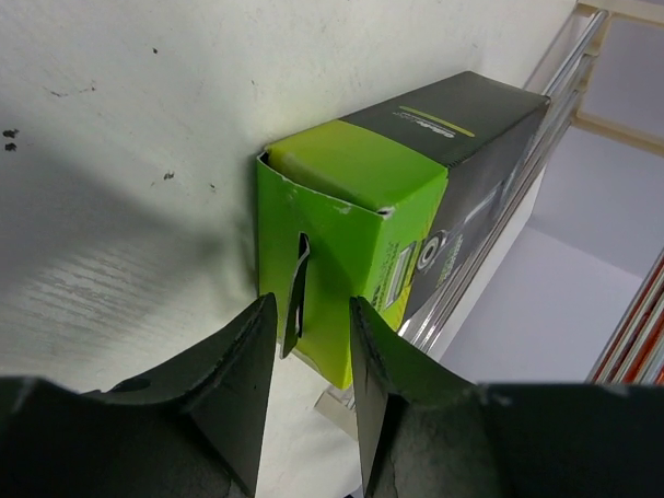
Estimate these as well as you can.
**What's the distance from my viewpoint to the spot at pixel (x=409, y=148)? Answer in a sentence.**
The estimated depth of the spot at pixel (x=409, y=148) from the camera is 16.9 cm.

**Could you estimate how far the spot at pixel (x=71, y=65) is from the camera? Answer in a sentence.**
The spot at pixel (x=71, y=65) sits 9.5 cm from the camera.

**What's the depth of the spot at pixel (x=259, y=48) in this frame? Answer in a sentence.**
The depth of the spot at pixel (x=259, y=48) is 13.5 cm.

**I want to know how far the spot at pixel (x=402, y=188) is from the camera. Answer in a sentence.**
The distance from the camera to the spot at pixel (x=402, y=188) is 14.5 cm.

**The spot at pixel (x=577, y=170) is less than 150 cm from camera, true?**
yes

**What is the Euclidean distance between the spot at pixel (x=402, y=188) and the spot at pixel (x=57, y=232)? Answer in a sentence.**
The estimated distance from the spot at pixel (x=57, y=232) to the spot at pixel (x=402, y=188) is 10.3 cm.

